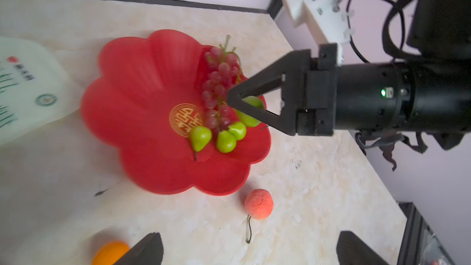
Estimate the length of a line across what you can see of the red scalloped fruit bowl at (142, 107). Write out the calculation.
True size ≈ 23.4 cm
Edges: (116, 39), (223, 195)
Size in the image = √((223 - 116)² + (195 - 39)²) = 189 px
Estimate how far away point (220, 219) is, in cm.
27.0
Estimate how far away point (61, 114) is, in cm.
22.1
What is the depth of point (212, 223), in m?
0.262
